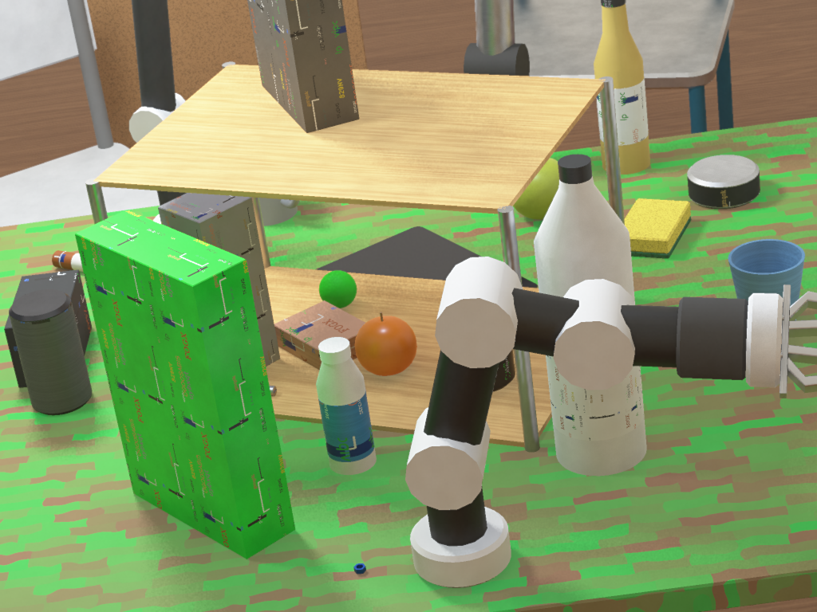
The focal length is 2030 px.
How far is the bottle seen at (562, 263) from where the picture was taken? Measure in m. 1.83m.
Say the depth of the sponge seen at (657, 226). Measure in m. 2.32m.
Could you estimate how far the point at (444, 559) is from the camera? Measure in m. 1.79m.
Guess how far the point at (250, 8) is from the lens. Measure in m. 2.16m.
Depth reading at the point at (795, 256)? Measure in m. 2.13m.
